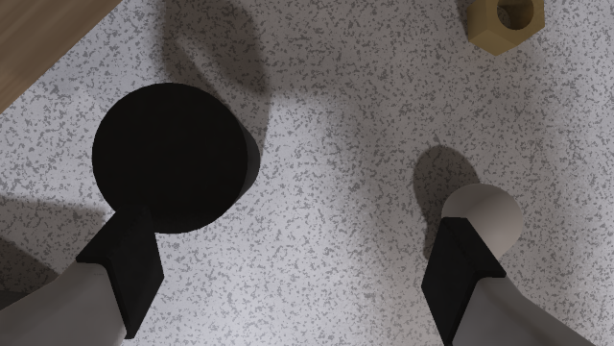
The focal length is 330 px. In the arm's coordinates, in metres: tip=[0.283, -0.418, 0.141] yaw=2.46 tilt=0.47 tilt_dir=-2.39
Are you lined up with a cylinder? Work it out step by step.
Cylinder: at (174, 156)
Spot straight below the gripper: (286, 206)
Error right in the image ≈ -0.037 m
Error up in the image ≈ 0.024 m
Image right, in the arm's axes = (cos(yaw), sin(yaw)) = (cos(2.46), sin(2.46)) = (-0.777, 0.630)
Image up, in the arm's axes = (-sin(yaw), cos(yaw)) = (-0.630, -0.777)
Move = error right × image right + error up × image up = -0.037 × (-0.777, 0.630) + 0.024 × (-0.630, -0.777) = (0.014, -0.042) m
Target = tip + move = (0.283, -0.418) + (0.014, -0.042) = (0.297, -0.460) m
Length of the move = √(0.014² + (-0.042)²) = 0.044 m
Lined up (within 0.02 m)? 0.044 ≥ 0.02, so no
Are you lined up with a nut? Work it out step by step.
Nut: at (494, 32)
Spot straight below the gripper: (286, 206)
Error right in the image ≈ 0.104 m
Error up in the image ≈ 0.096 m
Image right, in the arm's axes = (cos(yaw), sin(yaw)) = (cos(2.46), sin(2.46)) = (-0.777, 0.630)
Image up, in the arm's axes = (-sin(yaw), cos(yaw)) = (-0.630, -0.777)
Move = error right × image right + error up × image up = 0.104 × (-0.777, 0.630) + 0.096 × (-0.630, -0.777) = (-0.141, -0.009) m
Target = tip + move = (0.283, -0.418) + (-0.141, -0.009) = (0.142, -0.427) m
Length of the move = √((-0.141)² + (-0.009)²) = 0.141 m
Lined up (within 0.02 m)? 0.141 ≥ 0.02, so no
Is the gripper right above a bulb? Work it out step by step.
Bulb: at (487, 214)
Spot straight below the gripper: (286, 206)
Error right in the image ≈ 0.094 m
Error up in the image ≈ 0.004 m
Image right, in the arm's axes = (cos(yaw), sin(yaw)) = (cos(2.46), sin(2.46)) = (-0.777, 0.630)
Image up, in the arm's axes = (-sin(yaw), cos(yaw)) = (-0.630, -0.777)
Move = error right × image right + error up × image up = 0.094 × (-0.777, 0.630) + 0.004 × (-0.630, -0.777) = (-0.076, 0.056) m
Target = tip + move = (0.283, -0.418) + (-0.076, 0.056) = (0.207, -0.362) m
Length of the move = √((-0.076)² + 0.056²) = 0.094 m
Lined up (within 0.02 m)? 0.094 ≥ 0.02, so no
